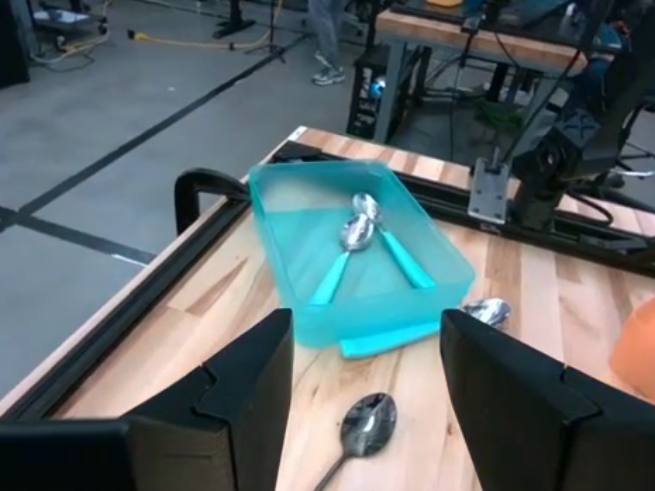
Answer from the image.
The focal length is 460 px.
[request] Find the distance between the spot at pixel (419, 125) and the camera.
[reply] 271 centimetres
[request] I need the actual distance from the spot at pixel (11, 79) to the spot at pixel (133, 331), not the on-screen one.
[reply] 310 centimetres
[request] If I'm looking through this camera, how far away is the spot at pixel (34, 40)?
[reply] 300 centimetres
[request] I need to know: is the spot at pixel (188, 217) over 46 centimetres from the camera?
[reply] Yes
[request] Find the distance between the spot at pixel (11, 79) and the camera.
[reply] 275 centimetres
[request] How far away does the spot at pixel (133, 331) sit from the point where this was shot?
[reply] 42 centimetres
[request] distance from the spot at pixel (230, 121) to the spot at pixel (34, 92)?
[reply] 122 centimetres
